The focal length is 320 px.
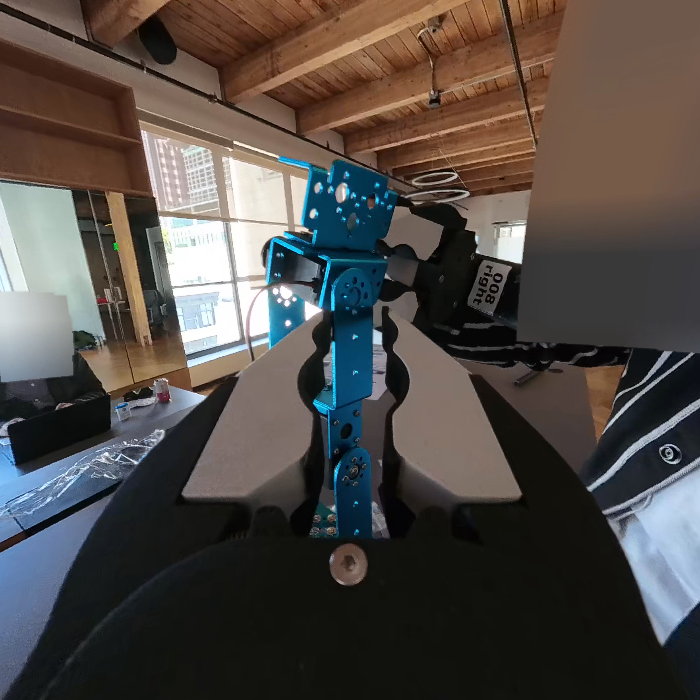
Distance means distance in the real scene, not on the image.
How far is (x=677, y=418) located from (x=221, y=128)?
177.25 inches

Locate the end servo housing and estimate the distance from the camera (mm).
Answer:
(349, 285), 140 mm

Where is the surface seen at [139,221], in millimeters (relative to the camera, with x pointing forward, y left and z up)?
(2707, 1764, 1083)

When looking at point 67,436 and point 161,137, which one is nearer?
point 67,436

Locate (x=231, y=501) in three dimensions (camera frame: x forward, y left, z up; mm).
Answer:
(65, 23, -30)

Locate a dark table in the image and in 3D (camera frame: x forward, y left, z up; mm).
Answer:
[27, 586], at (338, 323, -237)

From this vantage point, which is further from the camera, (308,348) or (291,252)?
(291,252)

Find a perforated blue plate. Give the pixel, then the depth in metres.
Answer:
(347, 211), 0.144 metres

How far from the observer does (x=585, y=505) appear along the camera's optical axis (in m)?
0.061

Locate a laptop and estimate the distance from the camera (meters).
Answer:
(60, 426), 1.313 meters

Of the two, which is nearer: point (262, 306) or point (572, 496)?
point (572, 496)

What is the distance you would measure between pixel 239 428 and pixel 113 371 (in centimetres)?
321.8

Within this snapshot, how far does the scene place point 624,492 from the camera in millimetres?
283

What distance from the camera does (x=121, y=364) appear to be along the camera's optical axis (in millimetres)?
2712

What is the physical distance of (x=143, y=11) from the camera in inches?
89.04

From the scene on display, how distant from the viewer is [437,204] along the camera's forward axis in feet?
0.653

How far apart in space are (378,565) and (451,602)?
11 millimetres

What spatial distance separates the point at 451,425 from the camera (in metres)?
0.078

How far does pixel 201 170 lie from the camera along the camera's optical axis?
3.626m

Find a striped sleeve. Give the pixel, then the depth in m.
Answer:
[658,455], 0.257 m

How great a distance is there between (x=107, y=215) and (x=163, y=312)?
0.849 meters

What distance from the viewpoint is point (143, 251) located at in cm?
275.1
